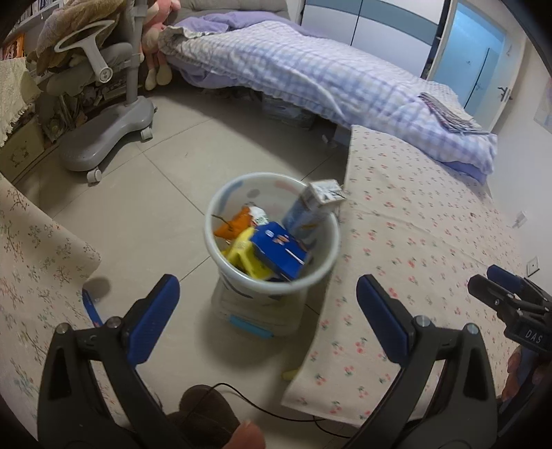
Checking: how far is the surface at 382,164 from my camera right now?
388 mm or so.
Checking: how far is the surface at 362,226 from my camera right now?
289 mm or so.
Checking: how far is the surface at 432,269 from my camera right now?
247 mm or so.
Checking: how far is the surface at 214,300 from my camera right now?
380 mm or so.
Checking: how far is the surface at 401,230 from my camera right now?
284 mm or so.
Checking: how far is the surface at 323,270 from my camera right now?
251 mm or so.
